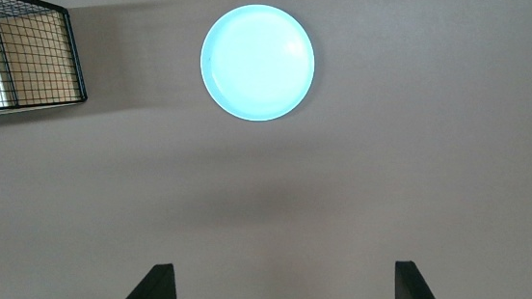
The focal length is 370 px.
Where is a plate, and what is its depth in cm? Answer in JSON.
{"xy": [256, 55], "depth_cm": 61.3}
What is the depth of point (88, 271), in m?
0.69
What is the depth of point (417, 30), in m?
0.59
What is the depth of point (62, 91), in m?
0.62
